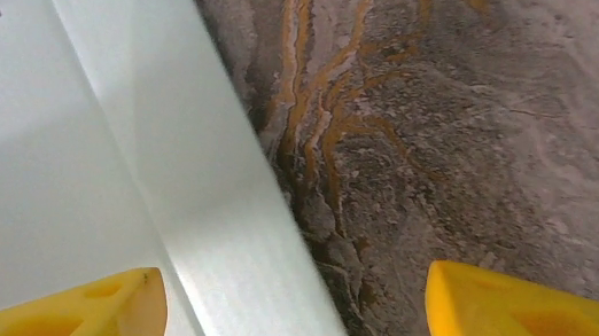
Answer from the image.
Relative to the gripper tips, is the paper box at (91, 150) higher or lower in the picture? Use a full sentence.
The paper box at (91, 150) is higher in the picture.
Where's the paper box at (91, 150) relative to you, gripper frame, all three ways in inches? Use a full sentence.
The arm brings its fingertips to the paper box at (91, 150) by translating the gripper 2.2 in left, 0.4 in up and 1.5 in forward.
